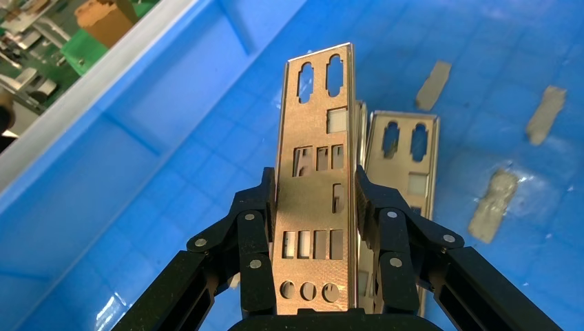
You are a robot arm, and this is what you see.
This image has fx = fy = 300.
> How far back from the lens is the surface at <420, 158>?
Around 20.1 centimetres
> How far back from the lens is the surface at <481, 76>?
Around 21.9 centimetres
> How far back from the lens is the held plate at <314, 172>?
Around 16.1 centimetres
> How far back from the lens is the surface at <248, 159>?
Around 24.8 centimetres
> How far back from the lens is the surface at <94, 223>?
Around 24.9 centimetres
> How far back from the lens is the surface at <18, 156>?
Around 28.7 centimetres
